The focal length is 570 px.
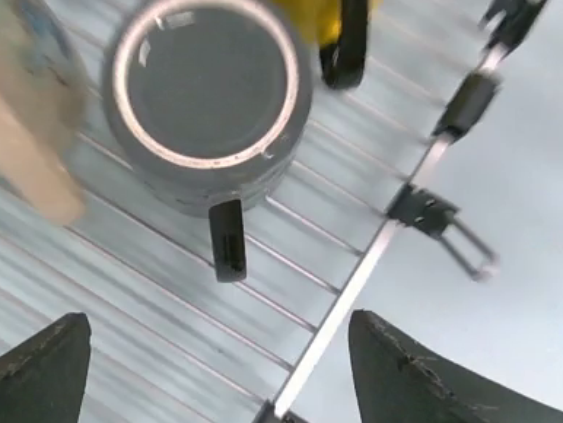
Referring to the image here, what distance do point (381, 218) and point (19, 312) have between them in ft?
0.737

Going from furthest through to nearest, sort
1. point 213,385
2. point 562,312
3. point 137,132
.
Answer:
1. point 562,312
2. point 213,385
3. point 137,132

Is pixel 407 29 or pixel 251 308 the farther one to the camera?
pixel 407 29

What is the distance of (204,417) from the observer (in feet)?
1.062

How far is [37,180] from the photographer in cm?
22.5

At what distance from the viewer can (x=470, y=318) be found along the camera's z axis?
13.88 inches

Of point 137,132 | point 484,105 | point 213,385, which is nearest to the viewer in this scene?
point 137,132

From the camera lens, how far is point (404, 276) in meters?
0.352

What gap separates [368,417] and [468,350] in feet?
0.788

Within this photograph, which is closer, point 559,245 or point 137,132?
point 137,132

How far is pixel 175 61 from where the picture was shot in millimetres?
227

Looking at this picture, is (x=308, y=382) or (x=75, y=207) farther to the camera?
(x=308, y=382)

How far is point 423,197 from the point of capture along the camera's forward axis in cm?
28.3

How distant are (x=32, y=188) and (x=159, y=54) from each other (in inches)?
2.96

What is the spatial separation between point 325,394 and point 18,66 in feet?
0.791

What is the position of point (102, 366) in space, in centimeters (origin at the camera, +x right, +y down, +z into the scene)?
(-10.6, 9.2, 32.3)

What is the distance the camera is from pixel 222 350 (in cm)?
33.3

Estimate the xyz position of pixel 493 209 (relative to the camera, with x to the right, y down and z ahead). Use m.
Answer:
(0.129, -0.001, 0.364)

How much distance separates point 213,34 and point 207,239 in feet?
0.468

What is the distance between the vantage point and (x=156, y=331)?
33.0cm

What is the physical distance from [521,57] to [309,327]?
215 mm

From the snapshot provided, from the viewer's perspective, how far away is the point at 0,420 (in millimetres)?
85

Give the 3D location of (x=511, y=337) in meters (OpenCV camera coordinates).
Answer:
(0.139, 0.077, 0.354)
